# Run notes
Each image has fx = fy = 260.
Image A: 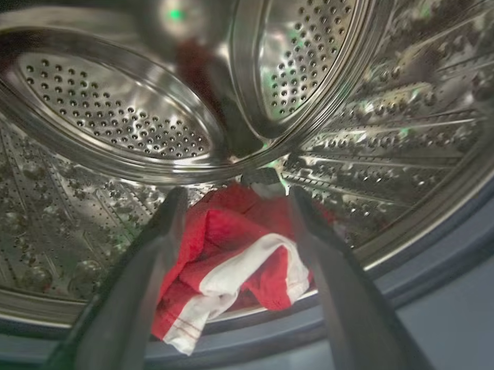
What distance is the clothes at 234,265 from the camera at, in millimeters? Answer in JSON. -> {"estimate_mm": 182}
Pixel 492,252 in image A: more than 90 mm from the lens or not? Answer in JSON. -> {"estimate": true}
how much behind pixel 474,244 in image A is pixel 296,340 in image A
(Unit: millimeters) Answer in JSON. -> {"estimate_mm": 43}
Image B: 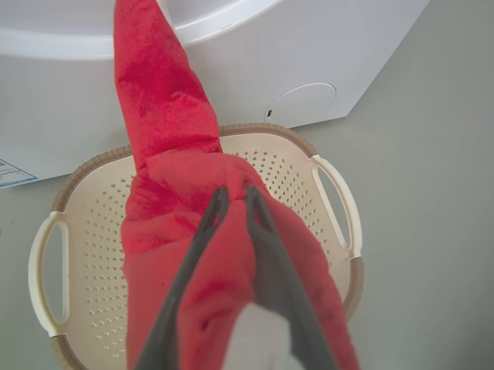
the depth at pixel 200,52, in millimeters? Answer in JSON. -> {"estimate_mm": 255}
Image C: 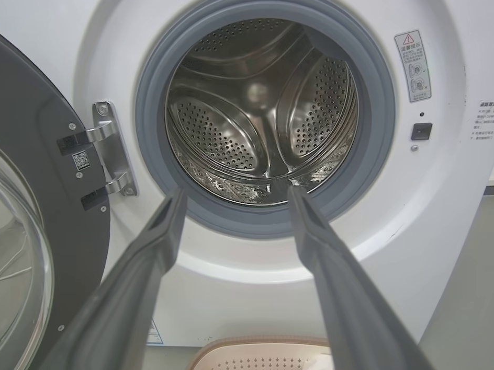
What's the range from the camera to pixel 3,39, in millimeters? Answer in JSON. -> {"estimate_mm": 223}
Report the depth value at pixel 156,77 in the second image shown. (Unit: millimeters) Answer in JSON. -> {"estimate_mm": 199}
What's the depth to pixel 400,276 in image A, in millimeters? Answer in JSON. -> {"estimate_mm": 179}
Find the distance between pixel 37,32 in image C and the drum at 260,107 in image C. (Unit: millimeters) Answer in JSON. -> {"estimate_mm": 515}
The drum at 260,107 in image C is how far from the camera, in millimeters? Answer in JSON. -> {"estimate_mm": 710}
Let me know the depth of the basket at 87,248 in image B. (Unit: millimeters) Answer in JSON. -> {"estimate_mm": 299}
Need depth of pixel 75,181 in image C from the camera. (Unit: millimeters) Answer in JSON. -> {"estimate_mm": 298}
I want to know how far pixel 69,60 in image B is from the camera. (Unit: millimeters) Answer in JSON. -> {"estimate_mm": 225}
